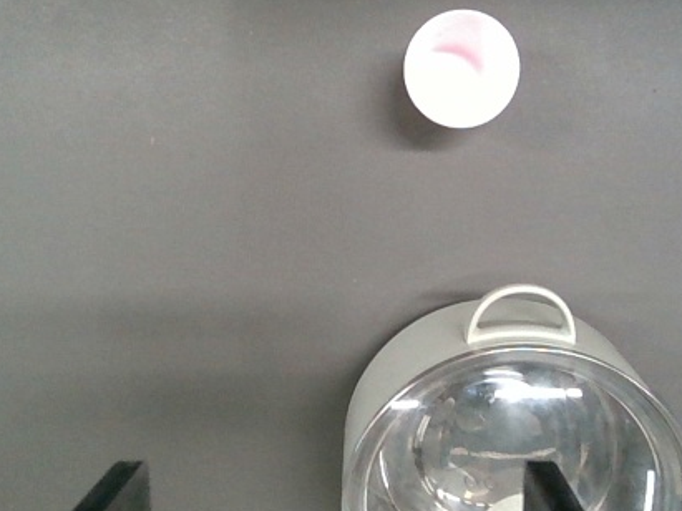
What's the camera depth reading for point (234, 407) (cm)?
around 56.4 centimeters

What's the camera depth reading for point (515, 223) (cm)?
around 52.4 centimeters

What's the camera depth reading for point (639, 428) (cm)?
around 43.9 centimeters

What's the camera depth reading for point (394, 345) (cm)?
around 50.0 centimeters

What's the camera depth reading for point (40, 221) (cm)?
around 54.5 centimeters

